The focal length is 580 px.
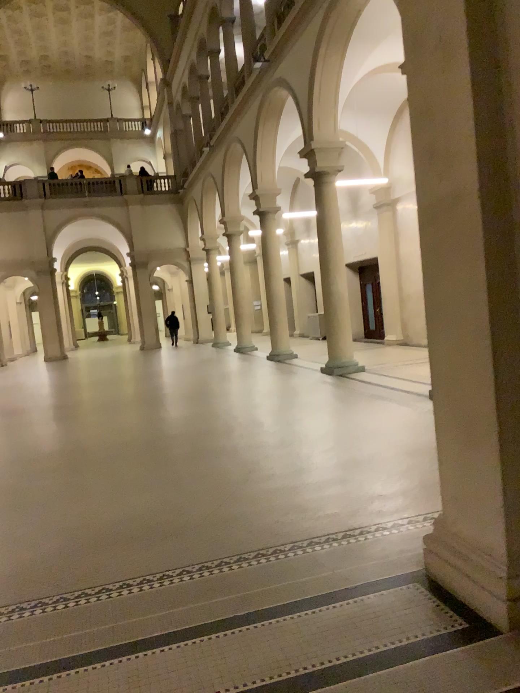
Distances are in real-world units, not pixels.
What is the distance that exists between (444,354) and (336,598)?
143 cm

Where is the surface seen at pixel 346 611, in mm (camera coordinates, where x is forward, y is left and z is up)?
(2949, -450, -1399)

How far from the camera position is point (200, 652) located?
8.96 feet

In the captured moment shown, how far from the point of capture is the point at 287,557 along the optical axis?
365 centimetres

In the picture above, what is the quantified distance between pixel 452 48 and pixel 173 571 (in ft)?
10.9

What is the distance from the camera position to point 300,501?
460 cm

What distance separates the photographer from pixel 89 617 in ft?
10.4

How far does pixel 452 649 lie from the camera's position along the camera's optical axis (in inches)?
101

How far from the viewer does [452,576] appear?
3018 millimetres

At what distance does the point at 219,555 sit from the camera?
12.4ft

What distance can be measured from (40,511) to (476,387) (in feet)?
12.4

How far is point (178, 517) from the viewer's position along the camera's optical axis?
453 centimetres

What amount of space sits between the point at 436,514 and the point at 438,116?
7.78 feet

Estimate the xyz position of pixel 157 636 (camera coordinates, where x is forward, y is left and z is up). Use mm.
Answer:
(2908, 514, -1502)

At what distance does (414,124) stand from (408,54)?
1.34ft

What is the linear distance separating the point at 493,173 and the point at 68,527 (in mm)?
3876

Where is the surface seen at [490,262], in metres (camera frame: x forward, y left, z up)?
(2.66, -1.07, 0.35)

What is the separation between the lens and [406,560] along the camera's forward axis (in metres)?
3.42
